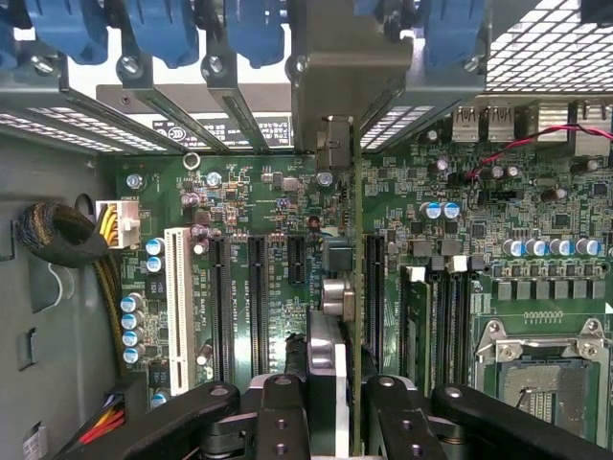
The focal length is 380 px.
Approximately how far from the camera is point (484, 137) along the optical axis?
18.7 centimetres

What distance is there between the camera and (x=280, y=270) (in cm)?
20.2

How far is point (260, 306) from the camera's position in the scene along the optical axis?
7.94 inches

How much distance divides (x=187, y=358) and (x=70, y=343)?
5.3 cm

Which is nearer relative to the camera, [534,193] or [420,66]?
[420,66]

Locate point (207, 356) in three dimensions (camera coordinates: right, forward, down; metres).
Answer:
(-0.052, 0.199, 0.064)

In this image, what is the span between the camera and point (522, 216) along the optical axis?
202mm

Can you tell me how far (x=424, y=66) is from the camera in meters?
0.089

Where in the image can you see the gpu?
(351, 239)

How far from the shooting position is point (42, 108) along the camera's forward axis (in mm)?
104

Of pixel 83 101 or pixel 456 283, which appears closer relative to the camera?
pixel 83 101

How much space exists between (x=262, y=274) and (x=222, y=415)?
0.358 ft

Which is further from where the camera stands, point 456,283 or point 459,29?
point 456,283

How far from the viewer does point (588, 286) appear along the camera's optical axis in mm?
202

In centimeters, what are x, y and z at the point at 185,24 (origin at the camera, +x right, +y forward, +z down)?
(-2.5, 7.7, -4.3)

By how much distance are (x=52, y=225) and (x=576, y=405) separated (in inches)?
10.80

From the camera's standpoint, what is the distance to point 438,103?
10.1 centimetres

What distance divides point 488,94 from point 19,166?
0.631ft

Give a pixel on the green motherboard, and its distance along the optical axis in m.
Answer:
[259, 202], 0.199 m
